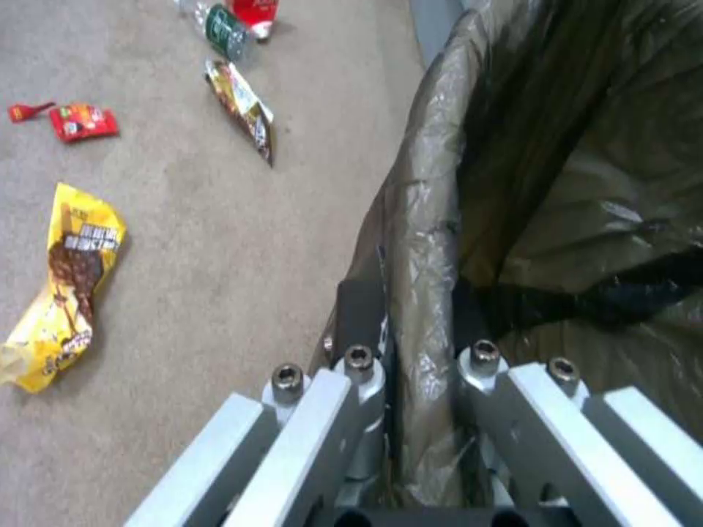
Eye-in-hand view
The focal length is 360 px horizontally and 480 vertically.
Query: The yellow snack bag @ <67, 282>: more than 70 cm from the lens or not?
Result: nope
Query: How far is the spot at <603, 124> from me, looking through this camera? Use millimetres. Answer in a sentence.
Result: From where the picture was taken, the spot at <603, 124> is about 215 mm away.
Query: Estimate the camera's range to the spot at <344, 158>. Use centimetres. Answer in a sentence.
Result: The camera is separated from the spot at <344, 158> by 67.8 cm.
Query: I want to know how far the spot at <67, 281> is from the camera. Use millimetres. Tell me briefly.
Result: The spot at <67, 281> sits 378 mm from the camera.
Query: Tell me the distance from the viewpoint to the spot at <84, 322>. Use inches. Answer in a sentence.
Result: The camera sees the spot at <84, 322> at a depth of 14.6 in.
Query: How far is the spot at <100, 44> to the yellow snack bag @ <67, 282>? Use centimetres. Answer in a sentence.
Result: The Euclidean distance from the spot at <100, 44> to the yellow snack bag @ <67, 282> measures 38.2 cm.
